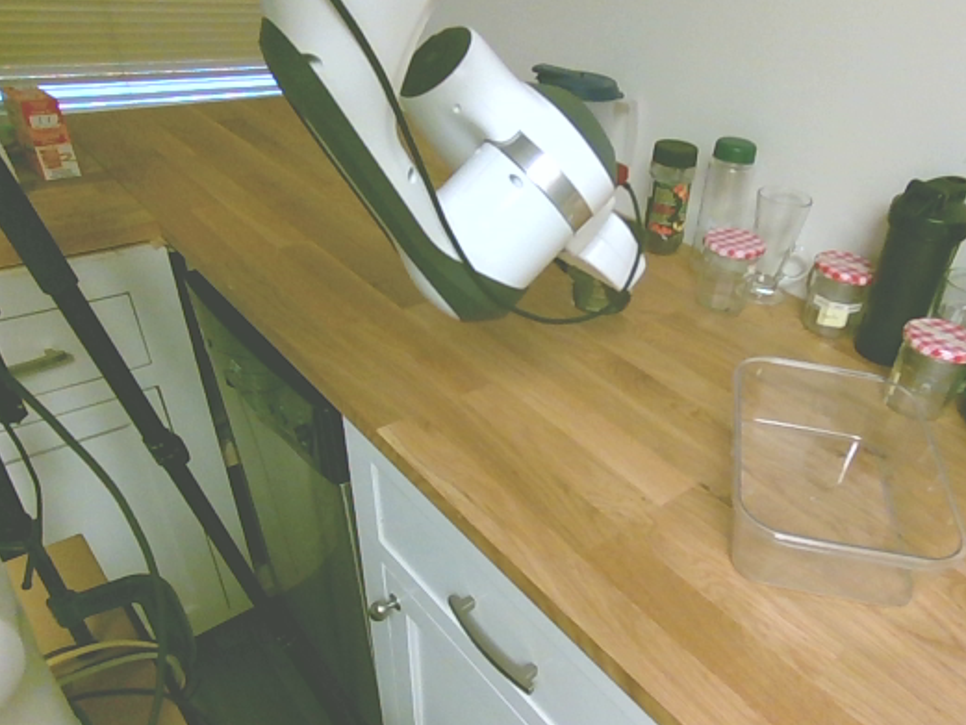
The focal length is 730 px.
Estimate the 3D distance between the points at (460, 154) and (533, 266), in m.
0.114
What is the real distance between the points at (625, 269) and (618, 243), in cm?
2.8
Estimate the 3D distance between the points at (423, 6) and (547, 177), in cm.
15.5
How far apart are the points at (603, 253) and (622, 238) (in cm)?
2.2
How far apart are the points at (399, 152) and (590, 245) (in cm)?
23.2
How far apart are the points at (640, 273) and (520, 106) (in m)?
0.215
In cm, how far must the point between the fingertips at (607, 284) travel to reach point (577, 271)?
3.7
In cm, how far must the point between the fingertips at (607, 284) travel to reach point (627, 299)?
4.1
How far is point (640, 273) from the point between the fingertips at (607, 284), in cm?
14.9
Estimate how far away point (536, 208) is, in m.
0.506
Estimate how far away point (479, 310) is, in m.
0.525
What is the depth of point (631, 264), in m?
0.663
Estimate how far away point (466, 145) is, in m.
0.549
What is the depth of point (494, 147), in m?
0.515
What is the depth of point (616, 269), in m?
0.655
